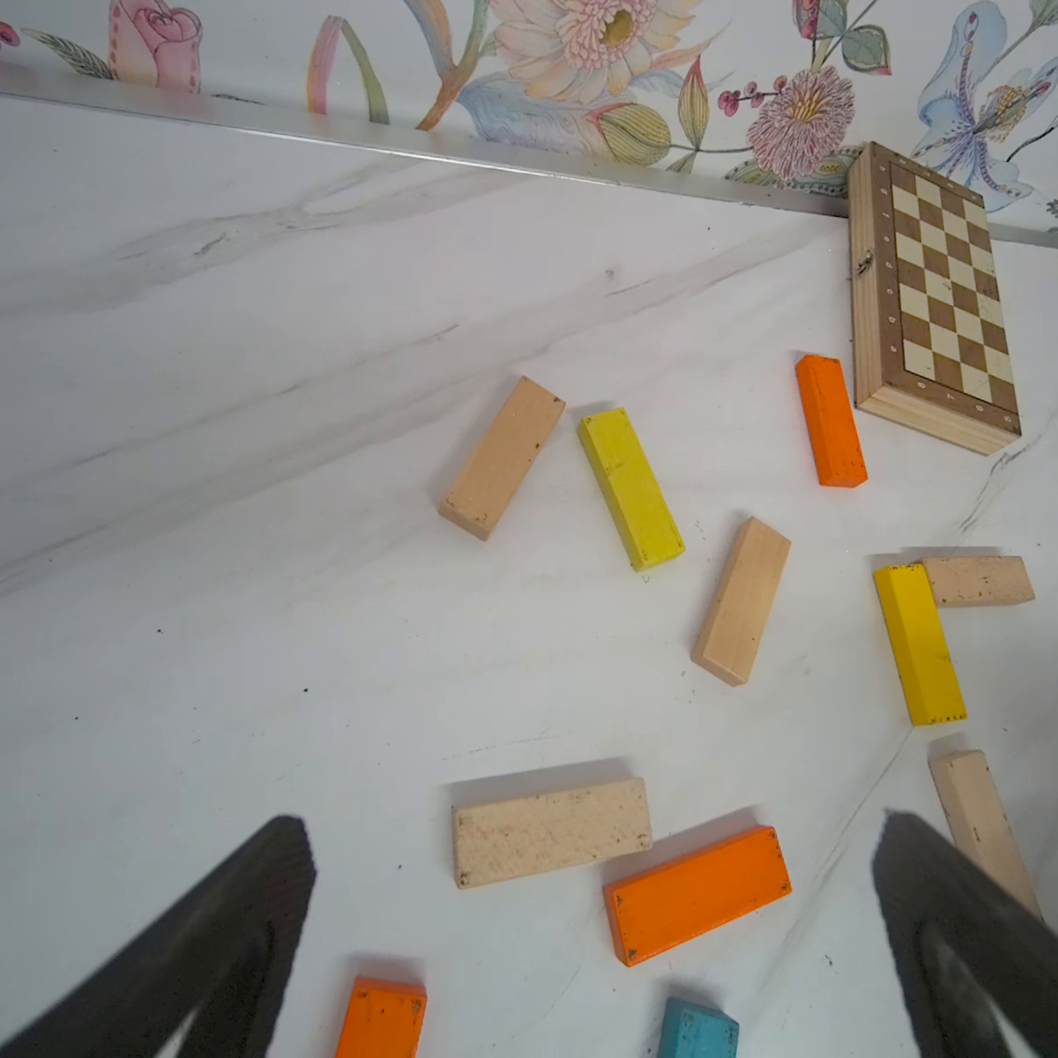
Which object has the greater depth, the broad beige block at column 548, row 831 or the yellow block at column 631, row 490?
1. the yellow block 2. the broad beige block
1

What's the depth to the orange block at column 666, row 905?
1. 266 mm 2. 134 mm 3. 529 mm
1

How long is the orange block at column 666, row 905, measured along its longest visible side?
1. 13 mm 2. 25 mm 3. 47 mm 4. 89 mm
4

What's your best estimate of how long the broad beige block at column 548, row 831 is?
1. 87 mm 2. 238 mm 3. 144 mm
1

